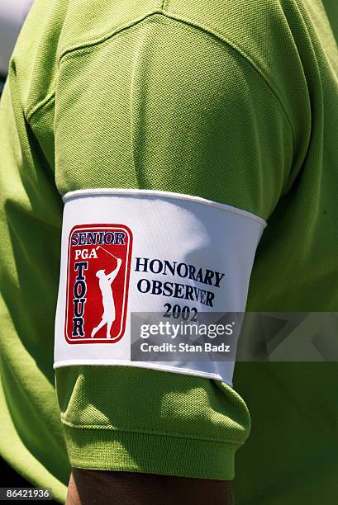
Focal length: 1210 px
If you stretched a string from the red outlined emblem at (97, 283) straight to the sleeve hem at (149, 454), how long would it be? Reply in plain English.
They're about 0.103 m apart.
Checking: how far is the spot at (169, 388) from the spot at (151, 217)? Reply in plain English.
Estimated: 0.099 m.
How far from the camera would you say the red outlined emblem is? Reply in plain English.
Approximately 0.703 m.
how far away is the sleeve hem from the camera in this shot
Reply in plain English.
About 0.700 m from the camera.
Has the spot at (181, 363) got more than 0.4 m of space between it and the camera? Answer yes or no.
Yes
